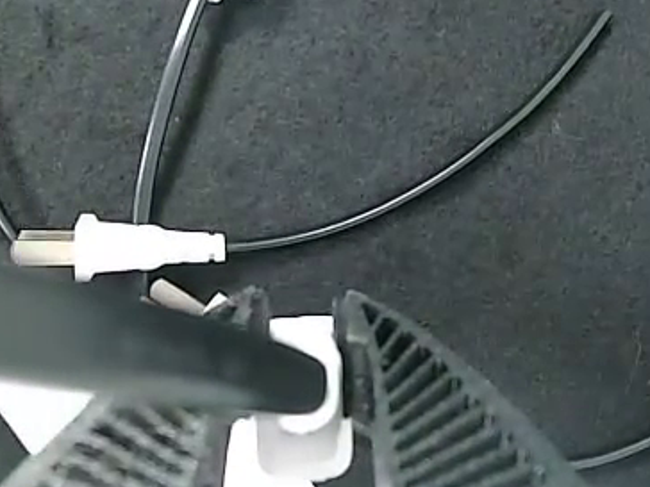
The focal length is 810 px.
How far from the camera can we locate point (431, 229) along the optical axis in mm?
221

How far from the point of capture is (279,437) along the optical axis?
4.67 inches

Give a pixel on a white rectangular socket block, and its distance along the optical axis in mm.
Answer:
(275, 455), 120 mm

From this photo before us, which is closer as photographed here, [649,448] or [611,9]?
[649,448]

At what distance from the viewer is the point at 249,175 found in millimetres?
228

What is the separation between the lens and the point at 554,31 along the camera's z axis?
0.746ft

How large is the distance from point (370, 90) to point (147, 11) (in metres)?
0.071

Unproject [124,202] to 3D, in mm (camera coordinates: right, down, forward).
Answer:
(-57, -12, 230)

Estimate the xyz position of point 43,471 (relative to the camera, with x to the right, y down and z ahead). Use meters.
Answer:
(-0.031, 0.025, 0.092)

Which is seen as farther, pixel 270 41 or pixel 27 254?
pixel 270 41

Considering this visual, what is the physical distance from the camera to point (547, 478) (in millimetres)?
90

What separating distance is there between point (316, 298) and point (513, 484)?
132 mm

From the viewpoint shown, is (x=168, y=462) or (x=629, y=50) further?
(x=629, y=50)

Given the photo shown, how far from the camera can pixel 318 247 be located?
0.223 m

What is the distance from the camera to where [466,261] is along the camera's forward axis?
0.716ft

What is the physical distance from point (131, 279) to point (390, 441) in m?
0.138

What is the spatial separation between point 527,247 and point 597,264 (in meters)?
0.019

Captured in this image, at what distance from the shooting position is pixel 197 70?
23.5 centimetres
